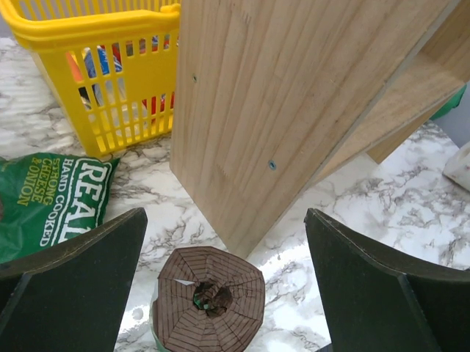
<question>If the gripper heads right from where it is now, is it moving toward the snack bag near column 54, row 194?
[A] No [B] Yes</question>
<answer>A</answer>
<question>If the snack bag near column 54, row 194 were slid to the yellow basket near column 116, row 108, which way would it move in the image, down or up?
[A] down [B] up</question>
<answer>B</answer>
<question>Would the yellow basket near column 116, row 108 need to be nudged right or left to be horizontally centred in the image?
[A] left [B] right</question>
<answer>B</answer>
